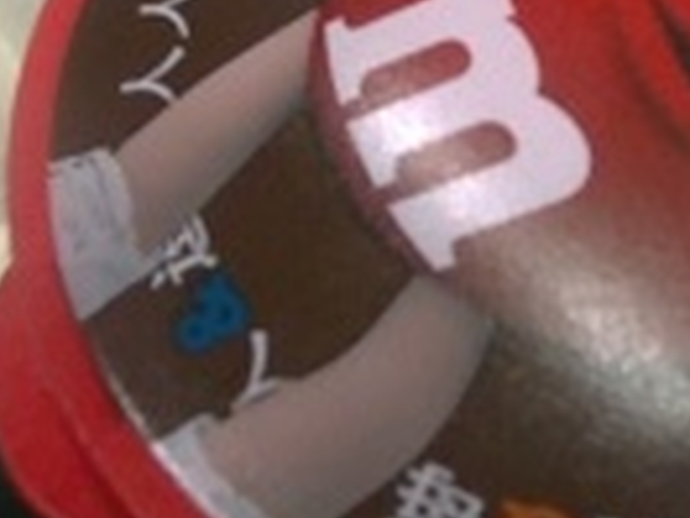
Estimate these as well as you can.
What is the distance between the spot at pixel (54,143) and the round red-lidded tub at (650,264), measured point to point (centimetres)? Format: JSON
Answer:
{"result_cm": 2.7}
I'd like the distance from the camera to the spot at pixel (467,483). Give it in centimetres. Format: JSON
Answer:
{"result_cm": 4.2}
Estimate the true distance between the spot at pixel (91,190) and the spot at pixel (384,128). Give it in centimetres. Format: JSON
Answer:
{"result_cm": 1.3}
The spot at pixel (54,143) is how far from the camera (centimetres)? Format: JSON
Answer:
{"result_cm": 5.2}
